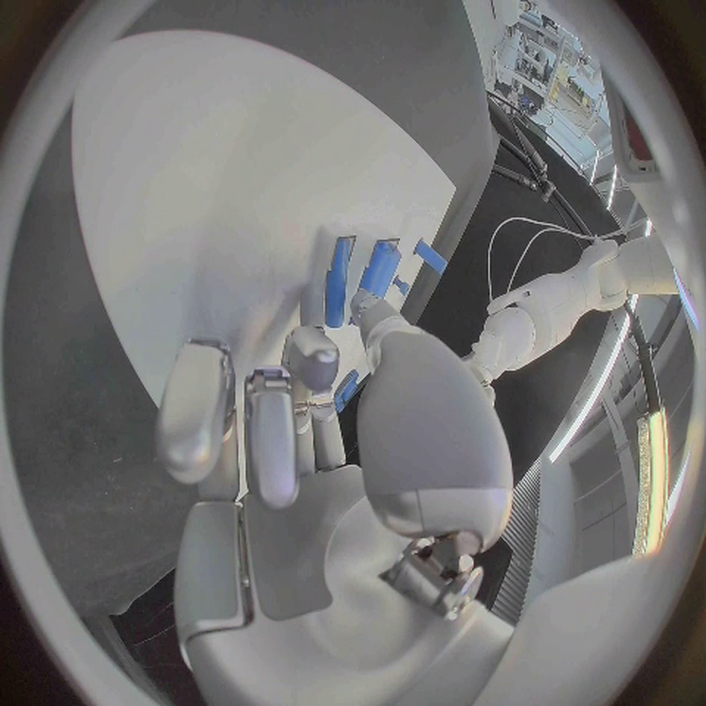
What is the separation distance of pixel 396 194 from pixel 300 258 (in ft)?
0.338

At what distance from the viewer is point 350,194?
114mm

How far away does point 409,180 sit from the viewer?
0.153 meters

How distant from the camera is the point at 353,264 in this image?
0.457ft

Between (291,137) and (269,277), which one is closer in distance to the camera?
(291,137)

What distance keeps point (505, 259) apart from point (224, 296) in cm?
84.3

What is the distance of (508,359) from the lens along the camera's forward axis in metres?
0.289

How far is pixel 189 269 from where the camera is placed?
2.54 inches

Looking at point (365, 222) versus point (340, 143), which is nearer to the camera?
point (340, 143)

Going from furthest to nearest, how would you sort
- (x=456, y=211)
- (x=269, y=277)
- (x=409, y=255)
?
(x=456, y=211)
(x=409, y=255)
(x=269, y=277)

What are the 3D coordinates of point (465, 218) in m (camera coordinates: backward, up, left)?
(-0.444, 0.294, -0.329)

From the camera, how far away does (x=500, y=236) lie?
1.726ft

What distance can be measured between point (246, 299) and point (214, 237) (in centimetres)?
3.6

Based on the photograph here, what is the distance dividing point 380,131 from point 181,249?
0.124m

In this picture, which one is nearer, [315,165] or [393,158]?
[315,165]

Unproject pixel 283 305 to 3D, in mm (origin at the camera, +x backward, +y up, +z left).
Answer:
(-127, 25, 42)

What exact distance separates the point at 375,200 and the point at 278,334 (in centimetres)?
11.0

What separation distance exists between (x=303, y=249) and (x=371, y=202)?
6.4cm

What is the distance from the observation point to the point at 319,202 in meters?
0.100

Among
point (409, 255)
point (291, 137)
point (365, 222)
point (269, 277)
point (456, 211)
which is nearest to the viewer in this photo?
point (291, 137)

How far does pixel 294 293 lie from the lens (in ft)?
0.425

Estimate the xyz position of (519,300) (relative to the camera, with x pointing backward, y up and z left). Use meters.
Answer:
(-0.289, 0.078, -0.331)

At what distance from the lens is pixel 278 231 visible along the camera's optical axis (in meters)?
0.092
